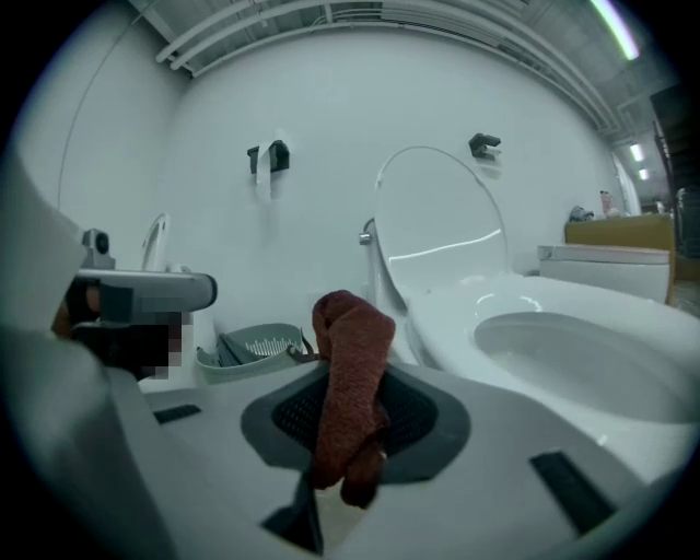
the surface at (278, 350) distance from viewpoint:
24in.
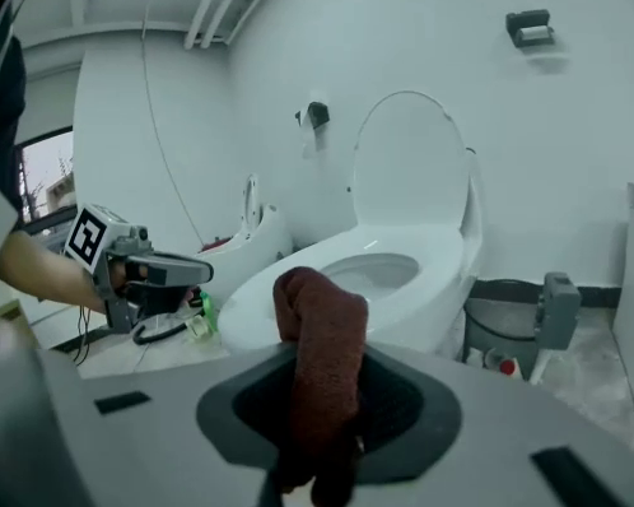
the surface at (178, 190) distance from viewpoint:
55in.
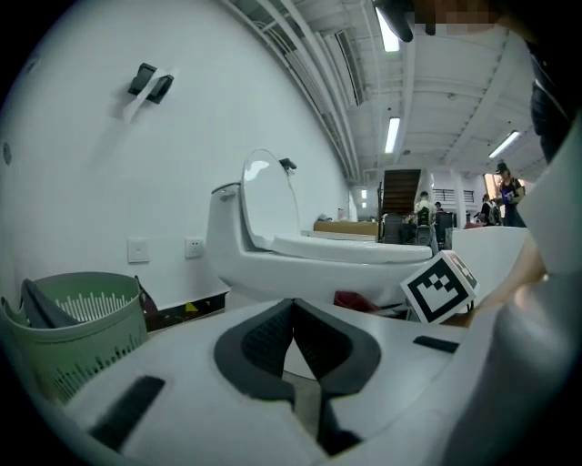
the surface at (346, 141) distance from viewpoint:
102in.
